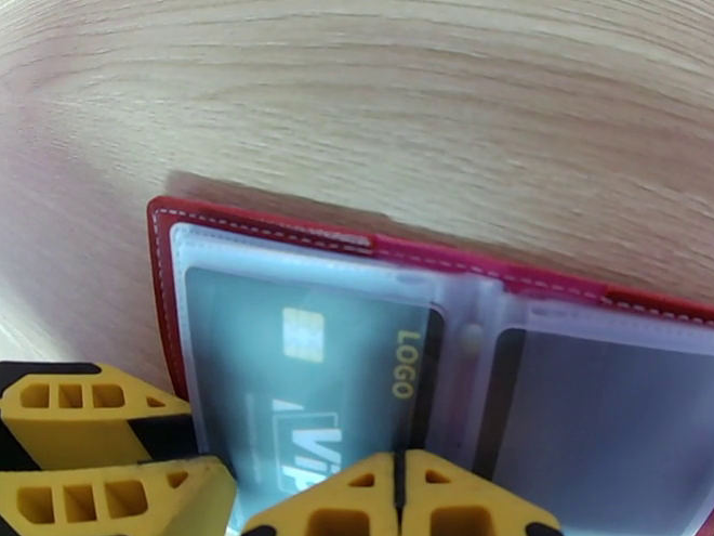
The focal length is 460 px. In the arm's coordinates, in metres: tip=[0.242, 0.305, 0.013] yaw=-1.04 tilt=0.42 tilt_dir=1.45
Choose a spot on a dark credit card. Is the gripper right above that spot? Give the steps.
Dark credit card: at (315, 379)
Going straight down, the gripper lands at: (415, 452)
Offset right in the picture ≈ -0.018 m
Offset up in the picture ≈ 0.021 m
Picture right, in the arm's axes = (cos(yaw), sin(yaw)) = (cos(-1.04), sin(-1.04)) = (0.506, -0.862)
Picture up, in the arm's axes = (-sin(yaw), cos(yaw)) = (0.862, 0.506)
Move = offset right × picture right + offset up × picture up = -0.018 × (0.506, -0.862) + 0.021 × (0.862, 0.506) = (0.009, 0.026) m
New position = tip + move = (0.242, 0.305) + (0.009, 0.026) = (0.251, 0.331) m
Length of the move = √(0.009² + 0.026²) = 0.028 m
Lined up (within 0.02 m)? 0.028 ≥ 0.02, so no
